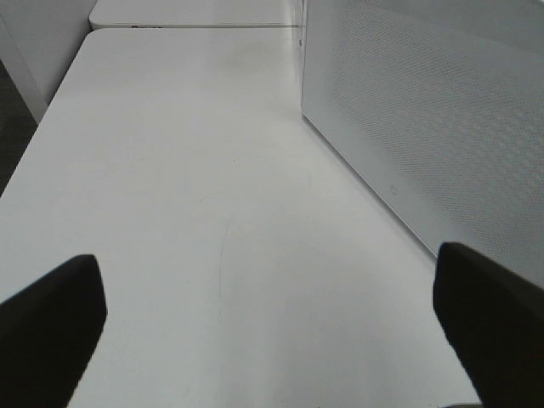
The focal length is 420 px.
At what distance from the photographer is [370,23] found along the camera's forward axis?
0.36 meters

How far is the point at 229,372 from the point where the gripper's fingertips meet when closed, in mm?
244

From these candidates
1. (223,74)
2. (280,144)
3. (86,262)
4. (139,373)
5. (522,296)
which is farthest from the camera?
(223,74)

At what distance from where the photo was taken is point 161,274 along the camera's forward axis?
1.287 ft

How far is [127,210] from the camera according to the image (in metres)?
0.44

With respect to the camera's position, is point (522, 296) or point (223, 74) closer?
point (522, 296)

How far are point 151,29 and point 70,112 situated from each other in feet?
0.73

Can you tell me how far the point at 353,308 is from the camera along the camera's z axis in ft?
1.20

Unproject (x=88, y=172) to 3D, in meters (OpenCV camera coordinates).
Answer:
(-0.207, -0.014, 0.480)

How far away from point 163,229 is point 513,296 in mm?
374

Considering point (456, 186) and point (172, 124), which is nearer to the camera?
point (456, 186)

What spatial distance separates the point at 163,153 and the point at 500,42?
14.34 inches

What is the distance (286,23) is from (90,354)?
0.66m

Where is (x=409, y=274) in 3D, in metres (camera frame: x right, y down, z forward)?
(0.128, 0.081, 0.387)

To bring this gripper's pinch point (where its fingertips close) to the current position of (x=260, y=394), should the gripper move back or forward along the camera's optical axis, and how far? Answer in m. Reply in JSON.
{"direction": "forward", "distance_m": 0.201}

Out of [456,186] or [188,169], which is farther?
[188,169]

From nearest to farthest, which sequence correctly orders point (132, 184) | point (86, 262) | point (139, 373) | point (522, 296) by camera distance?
point (522, 296) < point (86, 262) < point (139, 373) < point (132, 184)

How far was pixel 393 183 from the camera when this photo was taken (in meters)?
0.41

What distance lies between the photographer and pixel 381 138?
1.320 ft

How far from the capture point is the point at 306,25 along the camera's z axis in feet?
1.46

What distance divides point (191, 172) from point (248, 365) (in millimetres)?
225

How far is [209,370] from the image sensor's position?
13.18 inches

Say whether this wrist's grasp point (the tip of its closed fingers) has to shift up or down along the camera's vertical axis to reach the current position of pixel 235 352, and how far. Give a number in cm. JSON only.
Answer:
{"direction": "down", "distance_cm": 10.4}

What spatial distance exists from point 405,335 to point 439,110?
184 mm

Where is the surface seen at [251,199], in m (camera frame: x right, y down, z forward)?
(-0.021, 0.015, 0.450)

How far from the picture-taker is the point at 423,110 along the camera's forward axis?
0.34 m

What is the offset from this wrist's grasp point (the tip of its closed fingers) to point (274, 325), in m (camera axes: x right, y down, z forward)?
(0.004, 0.087, 0.237)
